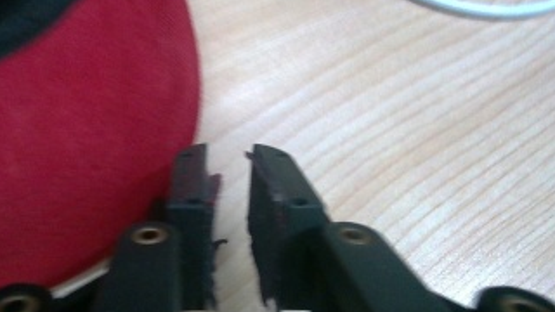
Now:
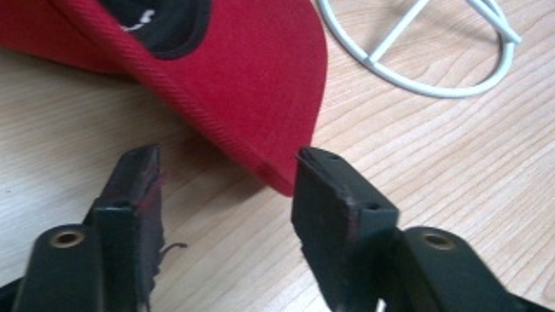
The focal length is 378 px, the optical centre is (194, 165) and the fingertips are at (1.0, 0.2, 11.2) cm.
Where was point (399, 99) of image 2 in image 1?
[442, 25]
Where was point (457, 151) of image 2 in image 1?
[526, 80]
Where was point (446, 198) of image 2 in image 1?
[519, 136]
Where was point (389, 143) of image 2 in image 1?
[432, 74]
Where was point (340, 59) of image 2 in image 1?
out of view
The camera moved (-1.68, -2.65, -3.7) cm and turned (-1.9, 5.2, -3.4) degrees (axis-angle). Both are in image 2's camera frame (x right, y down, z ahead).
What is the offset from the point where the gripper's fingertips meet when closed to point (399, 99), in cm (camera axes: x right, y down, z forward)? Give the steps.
In image 1: (442, 25)
Lens distortion: small
Corrected for the turn = (442, 25) rotated by (1.9, -5.2, 3.4) degrees = (406, 32)
Shift in y = 32 − 99 = -67 px
Pixels from centre = 32 − 165 = -133 px
Depth = (focal length × move down − pixels from centre × move ahead) / shift = (378 × (-2.65) − (-133) × (-3.7)) / (-67) = (-1001.7 − 492.1) / (-67) = -1493.8 / (-67) = 22.3 cm
Right of the camera ≈ 12.3 cm
Down from the camera ≈ -3.9 cm
Offset = (right, down, depth) − fingertips = (12.3, -3.9, 22.3) − (1.0, 0.2, 11.2) = (11.3, -4.1, 11.1) cm
Between the fingers? no
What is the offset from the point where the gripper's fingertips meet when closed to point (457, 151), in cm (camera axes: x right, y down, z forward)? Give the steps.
In image 1: (526, 80)
Lens distortion: small
Corrected for the turn = (526, 80) rotated by (1.9, -5.2, 3.4) degrees = (476, 91)
Shift in y = 91 − 151 = -60 px
Pixels from centre = 91 − 165 = -74 px
Depth = (focal length × move down − pixels from centre × move ahead) / shift = (378 × (-2.65) − (-74) × (-3.7)) / (-60) = (-1001.7 − 273.8) / (-60) = -1275.5 / (-60) = 21.3 cm
Right of the camera ≈ 15.0 cm
Down from the camera ≈ -0.8 cm
Offset = (right, down, depth) − fingertips = (15.0, -0.8, 21.3) − (1.0, 0.2, 11.2) = (14.0, -1.0, 10.1) cm
Between the fingers? no
